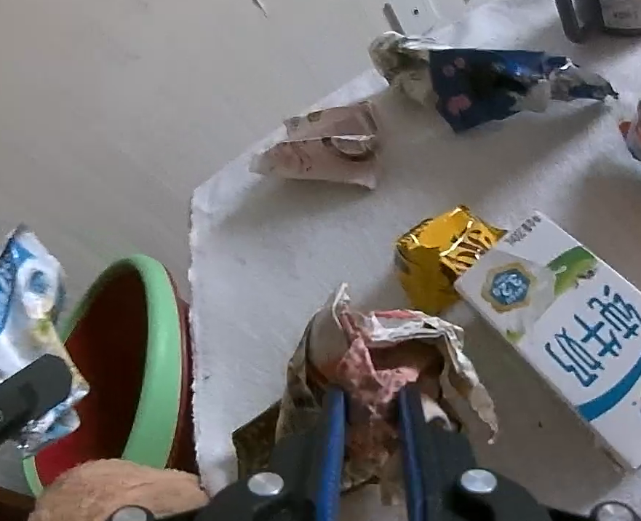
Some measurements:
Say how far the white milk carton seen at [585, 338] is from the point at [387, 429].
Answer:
86 millimeters
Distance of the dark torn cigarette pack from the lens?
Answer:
I don't see the dark torn cigarette pack anywhere in the frame.
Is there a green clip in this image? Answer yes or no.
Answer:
No
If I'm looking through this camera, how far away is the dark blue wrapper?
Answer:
254 millimeters
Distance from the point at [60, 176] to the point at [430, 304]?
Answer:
474 millimeters
